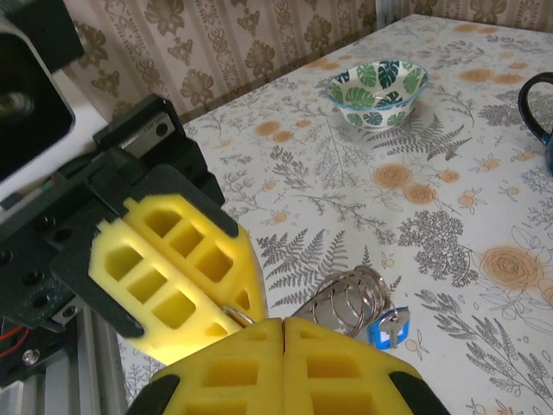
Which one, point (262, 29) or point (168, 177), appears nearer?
point (168, 177)

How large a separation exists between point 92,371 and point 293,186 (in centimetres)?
26.9

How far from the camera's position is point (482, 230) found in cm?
29.3

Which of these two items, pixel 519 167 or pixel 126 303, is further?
pixel 519 167

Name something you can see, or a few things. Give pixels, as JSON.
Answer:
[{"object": "blue key", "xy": [388, 328]}]

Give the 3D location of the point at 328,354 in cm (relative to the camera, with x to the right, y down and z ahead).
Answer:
(1.0, 3.1, 7.0)

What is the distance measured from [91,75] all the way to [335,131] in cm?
42.0

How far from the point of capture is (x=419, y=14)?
712mm

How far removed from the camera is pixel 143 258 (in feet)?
0.358

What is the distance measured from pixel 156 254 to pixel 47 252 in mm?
45

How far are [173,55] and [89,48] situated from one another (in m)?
0.134

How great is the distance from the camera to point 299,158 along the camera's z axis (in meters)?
0.436

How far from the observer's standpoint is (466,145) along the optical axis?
0.375 metres

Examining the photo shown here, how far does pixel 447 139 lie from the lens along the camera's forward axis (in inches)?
15.38

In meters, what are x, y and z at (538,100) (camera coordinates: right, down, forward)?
(0.311, -0.127, 0.399)

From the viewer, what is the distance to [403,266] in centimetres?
28.8

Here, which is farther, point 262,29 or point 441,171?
point 262,29

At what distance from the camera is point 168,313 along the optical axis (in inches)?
4.16
